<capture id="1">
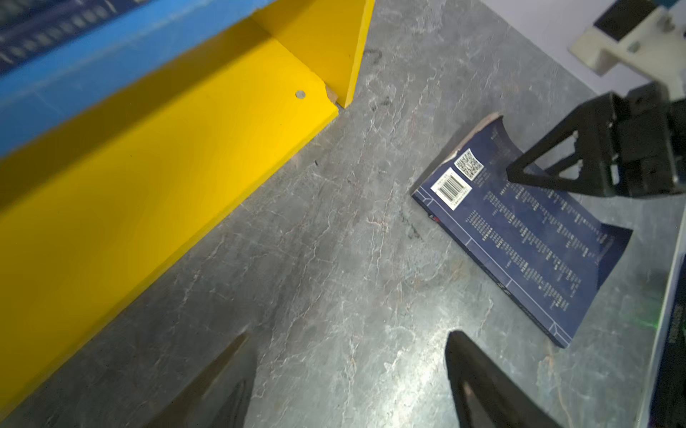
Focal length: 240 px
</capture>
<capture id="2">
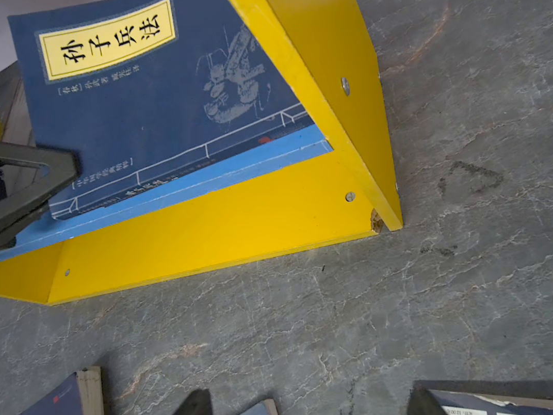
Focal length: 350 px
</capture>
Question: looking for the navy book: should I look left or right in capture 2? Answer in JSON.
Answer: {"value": "left"}

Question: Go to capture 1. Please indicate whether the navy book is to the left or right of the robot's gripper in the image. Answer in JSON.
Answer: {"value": "right"}

